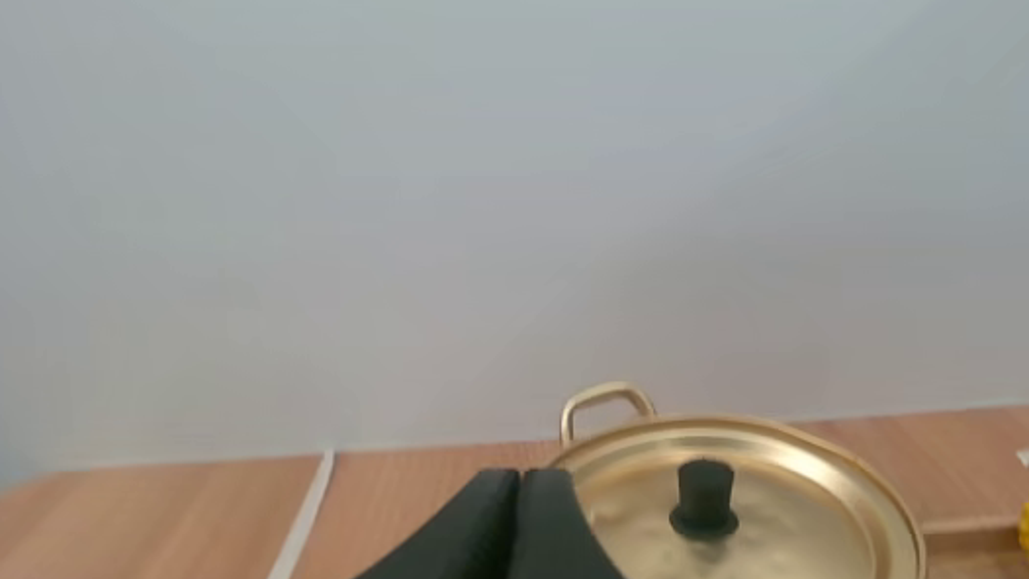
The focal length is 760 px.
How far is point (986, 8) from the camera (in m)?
0.432
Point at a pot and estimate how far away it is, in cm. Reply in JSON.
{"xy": [758, 534], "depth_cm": 30.3}
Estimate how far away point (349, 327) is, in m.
0.483
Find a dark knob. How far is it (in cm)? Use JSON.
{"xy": [701, 515], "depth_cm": 30.0}
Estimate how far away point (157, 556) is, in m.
0.422
